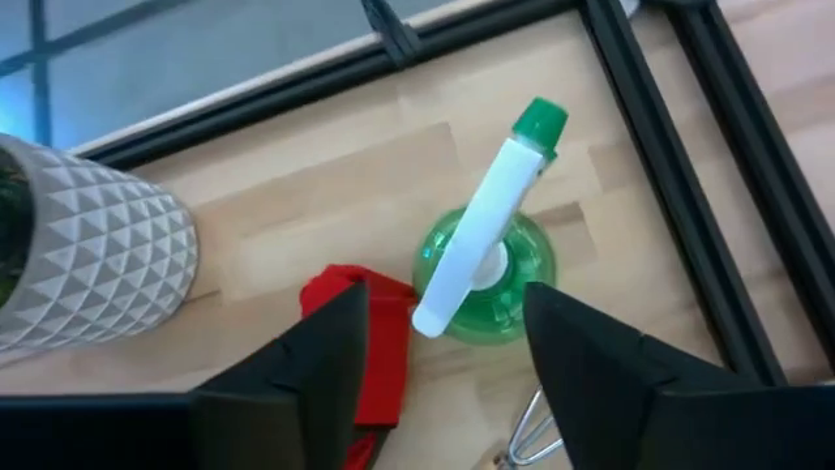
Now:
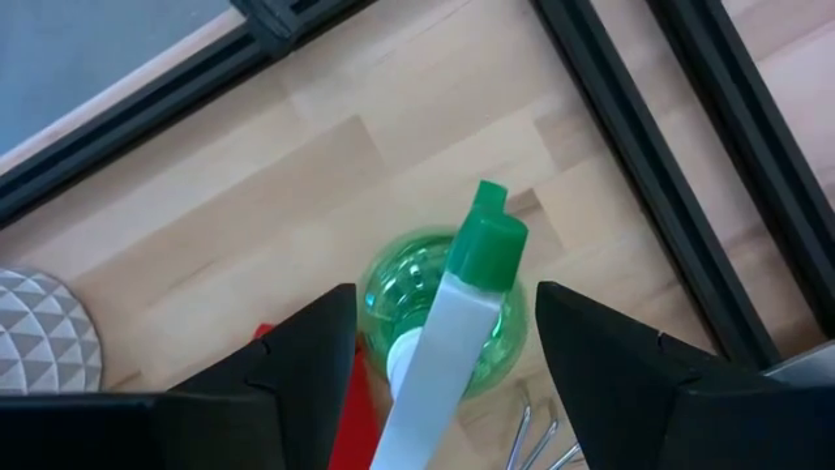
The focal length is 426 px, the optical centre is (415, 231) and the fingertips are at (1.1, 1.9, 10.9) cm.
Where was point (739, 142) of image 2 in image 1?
[764, 192]
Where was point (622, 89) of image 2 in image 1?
[665, 129]
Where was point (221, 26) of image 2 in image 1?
[364, 42]
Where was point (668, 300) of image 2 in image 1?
[688, 319]
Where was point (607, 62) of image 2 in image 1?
[654, 107]
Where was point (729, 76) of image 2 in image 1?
[759, 136]
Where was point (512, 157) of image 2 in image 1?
[566, 174]
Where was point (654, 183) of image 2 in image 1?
[685, 215]
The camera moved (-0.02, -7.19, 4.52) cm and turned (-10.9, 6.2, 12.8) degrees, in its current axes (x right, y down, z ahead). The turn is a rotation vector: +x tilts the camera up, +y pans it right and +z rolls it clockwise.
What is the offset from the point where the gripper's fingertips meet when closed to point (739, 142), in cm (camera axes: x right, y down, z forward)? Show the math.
In image 1: (764, 192)
Lens distortion: small
Without the rotation = (764, 192) rotated by (10.9, -6.2, -12.8) degrees = (683, 44)
Shift in y = 44 - 142 = -98 px
Pixels from centre = 44 - 231 = -187 px
Depth = (focal length × move down - pixels from centre × move ahead) / shift = (426 × (-7.19) - (-187) × 4.52) / (-98) = (-3062.94 - (-845.24)) / (-98) = -2217.7 / (-98) = 22.6 cm
Right of the camera ≈ 17.4 cm
Down from the camera ≈ -4.8 cm
From the fingertips = (right, down, depth) - fingertips = (17.4, -4.8, 22.6) - (1.1, 1.9, 10.9) = (16.3, -6.7, 11.7) cm
Between the fingers? no
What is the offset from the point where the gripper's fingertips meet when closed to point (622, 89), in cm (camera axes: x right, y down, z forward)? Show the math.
In image 1: (665, 129)
Lens distortion: small
Without the rotation = (665, 129) rotated by (10.9, -6.2, -12.8) degrees = (585, -4)
Shift in y = -4 - 89 = -93 px
Pixels from centre = -4 - 231 = -235 px
Depth = (focal length × move down - pixels from centre × move ahead) / shift = (426 × (-7.19) - (-235) × 4.52) / (-93) = (-3062.94 - (-1062.2)) / (-93) = -2000.74 / (-93) = 21.5 cm
Right of the camera ≈ 10.6 cm
Down from the camera ≈ -7.2 cm
From the fingertips = (right, down, depth) - fingertips = (10.6, -7.2, 21.5) - (1.1, 1.9, 10.9) = (9.5, -9.1, 10.6) cm
Between the fingers? no
